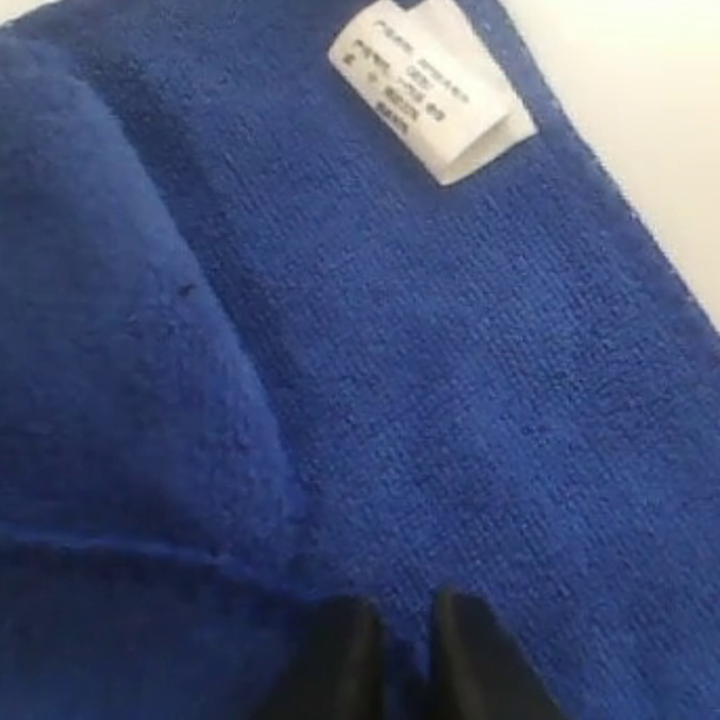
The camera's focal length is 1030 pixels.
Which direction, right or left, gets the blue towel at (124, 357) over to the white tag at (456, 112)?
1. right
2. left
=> 1
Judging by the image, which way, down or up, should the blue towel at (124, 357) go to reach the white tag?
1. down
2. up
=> 2
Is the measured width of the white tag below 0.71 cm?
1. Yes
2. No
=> 2
